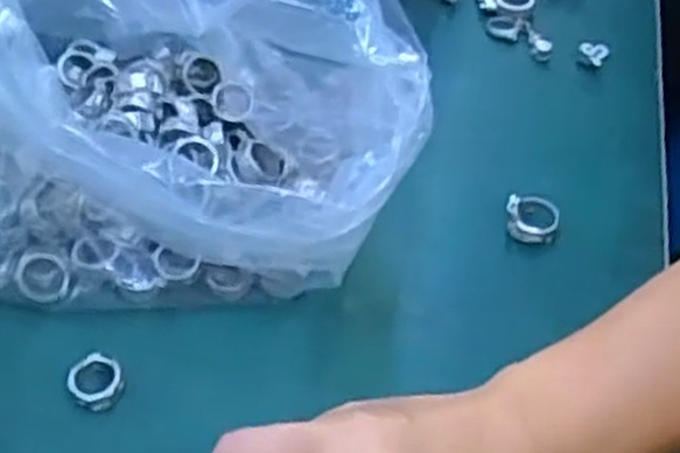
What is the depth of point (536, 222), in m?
0.454
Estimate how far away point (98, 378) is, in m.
0.379
